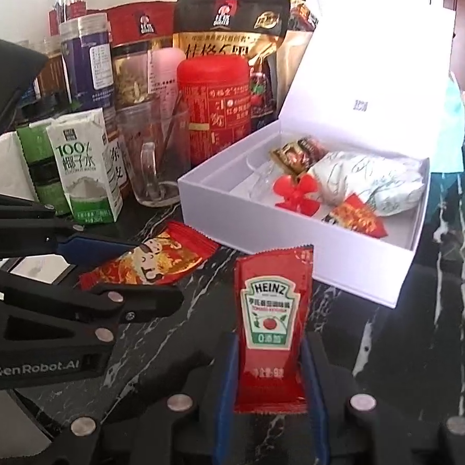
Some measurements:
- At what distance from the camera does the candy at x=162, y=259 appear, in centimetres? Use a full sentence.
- The candy at x=162, y=259 lies at roughly 17.4 centimetres from the camera.
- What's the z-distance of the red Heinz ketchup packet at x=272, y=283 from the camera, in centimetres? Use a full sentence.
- The camera sees the red Heinz ketchup packet at x=272, y=283 at a depth of 13.8 centimetres.
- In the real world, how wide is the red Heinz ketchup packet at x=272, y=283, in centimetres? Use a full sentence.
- The width of the red Heinz ketchup packet at x=272, y=283 is 2.6 centimetres.
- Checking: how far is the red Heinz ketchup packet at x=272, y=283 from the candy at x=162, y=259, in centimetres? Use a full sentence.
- Going straight from the red Heinz ketchup packet at x=272, y=283 to the candy at x=162, y=259 covers 7.1 centimetres.
